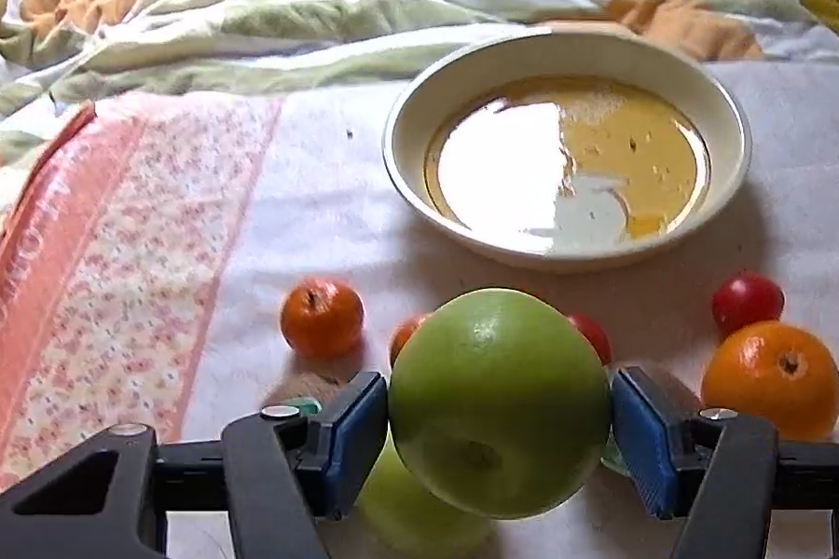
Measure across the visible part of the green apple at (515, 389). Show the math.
Actual size ≈ 4.4 cm
Edge pixels: (423, 482), (575, 330)
Size in the image = √((575 − 423)² + (482 − 330)²) = 215 px
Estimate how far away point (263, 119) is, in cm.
45.7
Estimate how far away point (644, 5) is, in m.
0.861
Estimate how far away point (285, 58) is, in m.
0.870
